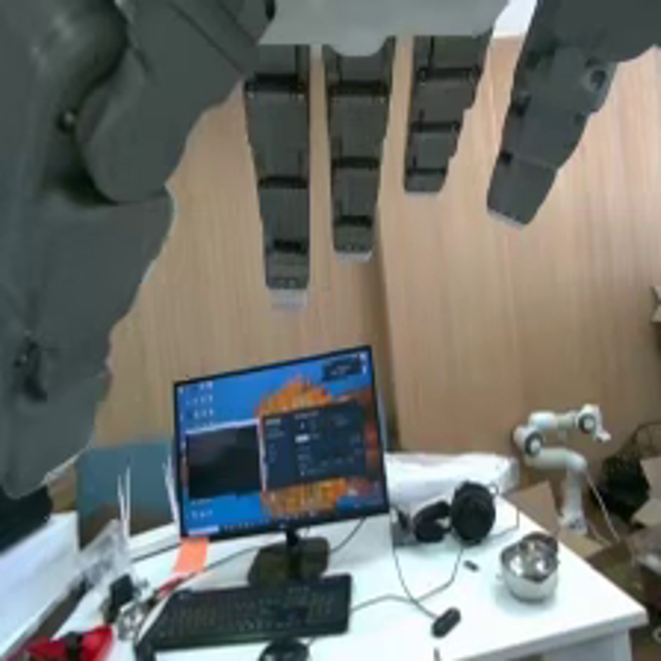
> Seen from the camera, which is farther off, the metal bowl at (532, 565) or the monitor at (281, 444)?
monitor
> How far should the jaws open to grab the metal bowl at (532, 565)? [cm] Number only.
9.9
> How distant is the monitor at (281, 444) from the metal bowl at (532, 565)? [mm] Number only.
601
